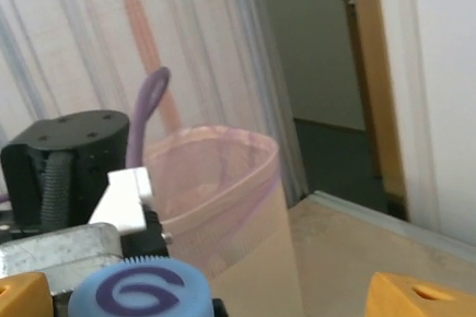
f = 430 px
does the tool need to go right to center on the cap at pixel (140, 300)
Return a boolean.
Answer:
False
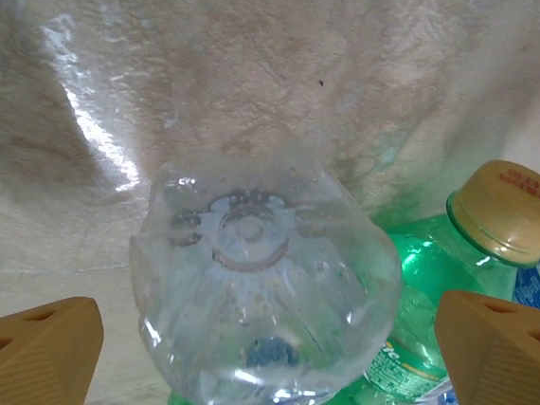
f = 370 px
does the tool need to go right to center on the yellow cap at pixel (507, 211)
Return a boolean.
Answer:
True
